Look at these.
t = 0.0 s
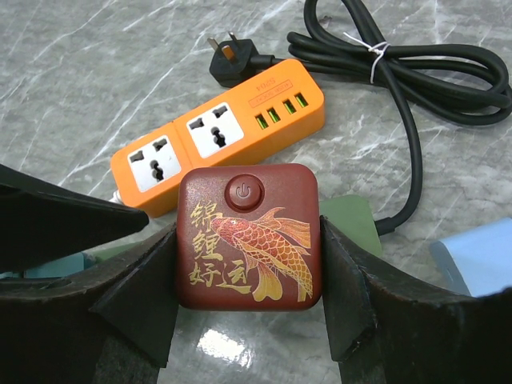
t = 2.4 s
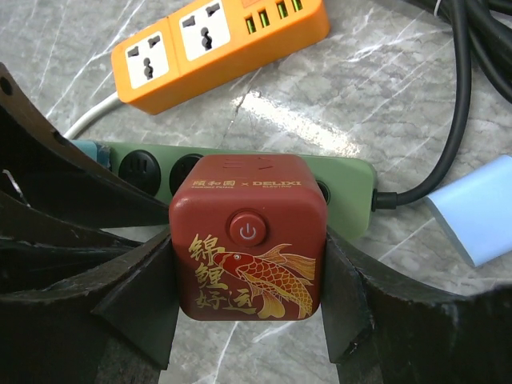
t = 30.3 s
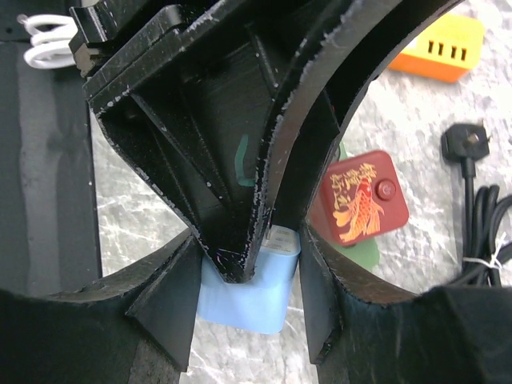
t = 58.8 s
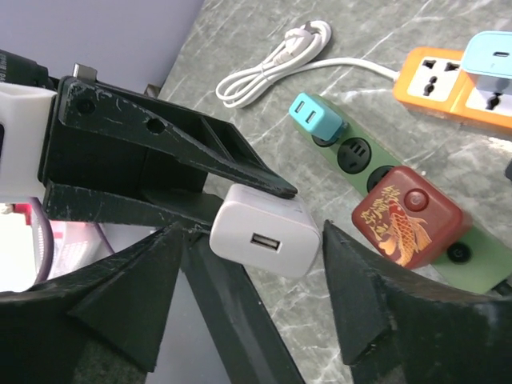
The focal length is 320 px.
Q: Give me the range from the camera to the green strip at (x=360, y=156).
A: 305 millimetres
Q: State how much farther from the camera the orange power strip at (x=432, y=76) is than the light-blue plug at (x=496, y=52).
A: 66 millimetres
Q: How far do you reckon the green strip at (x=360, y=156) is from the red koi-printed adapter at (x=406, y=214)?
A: 108 millimetres
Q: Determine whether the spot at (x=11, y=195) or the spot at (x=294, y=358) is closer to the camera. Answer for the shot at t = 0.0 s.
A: the spot at (x=11, y=195)
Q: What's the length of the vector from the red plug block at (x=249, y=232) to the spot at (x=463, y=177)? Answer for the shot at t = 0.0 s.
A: 174 millimetres
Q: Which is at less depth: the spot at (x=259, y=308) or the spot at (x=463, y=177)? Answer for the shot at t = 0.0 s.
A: the spot at (x=259, y=308)
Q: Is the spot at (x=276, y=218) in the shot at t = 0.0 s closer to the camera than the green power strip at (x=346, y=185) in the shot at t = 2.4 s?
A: yes
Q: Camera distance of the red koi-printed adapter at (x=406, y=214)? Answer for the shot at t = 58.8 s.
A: 209 millimetres
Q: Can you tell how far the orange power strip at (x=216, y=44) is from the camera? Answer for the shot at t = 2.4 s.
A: 211 millimetres
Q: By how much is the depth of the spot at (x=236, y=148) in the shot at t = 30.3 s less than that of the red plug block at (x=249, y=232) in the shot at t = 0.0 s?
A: 25 millimetres
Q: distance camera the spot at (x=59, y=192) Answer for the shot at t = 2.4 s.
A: 168 millimetres
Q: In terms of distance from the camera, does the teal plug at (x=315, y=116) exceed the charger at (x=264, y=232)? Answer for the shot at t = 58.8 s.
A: yes
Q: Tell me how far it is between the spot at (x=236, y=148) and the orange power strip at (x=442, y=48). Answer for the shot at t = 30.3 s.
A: 293 millimetres
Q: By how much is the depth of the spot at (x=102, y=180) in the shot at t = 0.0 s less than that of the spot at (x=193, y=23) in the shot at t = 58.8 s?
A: 347 millimetres
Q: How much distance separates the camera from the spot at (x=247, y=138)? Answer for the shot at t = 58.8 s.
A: 465 millimetres
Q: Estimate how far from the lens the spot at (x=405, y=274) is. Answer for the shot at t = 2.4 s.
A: 188 millimetres
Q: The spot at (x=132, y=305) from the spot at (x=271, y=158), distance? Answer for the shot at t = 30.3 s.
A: 47 millimetres
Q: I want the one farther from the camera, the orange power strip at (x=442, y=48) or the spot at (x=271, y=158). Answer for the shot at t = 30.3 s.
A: the orange power strip at (x=442, y=48)
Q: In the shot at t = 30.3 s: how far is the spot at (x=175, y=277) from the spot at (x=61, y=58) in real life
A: 301 millimetres
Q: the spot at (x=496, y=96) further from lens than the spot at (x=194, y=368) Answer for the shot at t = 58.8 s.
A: no
